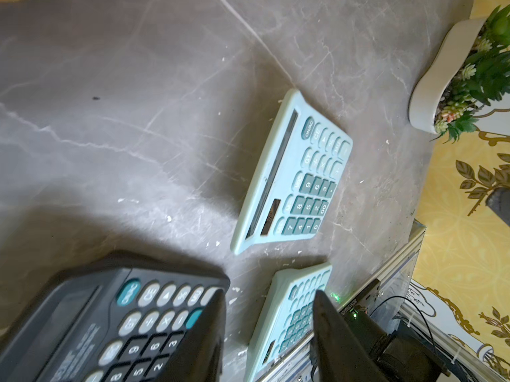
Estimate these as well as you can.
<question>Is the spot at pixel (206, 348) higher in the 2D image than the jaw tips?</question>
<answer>No.</answer>
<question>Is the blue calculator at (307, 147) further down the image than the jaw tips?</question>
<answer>No.</answer>
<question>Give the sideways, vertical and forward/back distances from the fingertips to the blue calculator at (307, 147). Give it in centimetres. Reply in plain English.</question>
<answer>The displacement from the fingertips to the blue calculator at (307, 147) in the end-effector frame is 3.8 centimetres to the right, 1.9 centimetres up and 12.7 centimetres forward.</answer>
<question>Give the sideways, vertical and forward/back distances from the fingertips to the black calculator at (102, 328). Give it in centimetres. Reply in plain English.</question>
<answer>The displacement from the fingertips to the black calculator at (102, 328) in the end-effector frame is 10.3 centimetres to the left, 5.6 centimetres down and 2.3 centimetres forward.</answer>
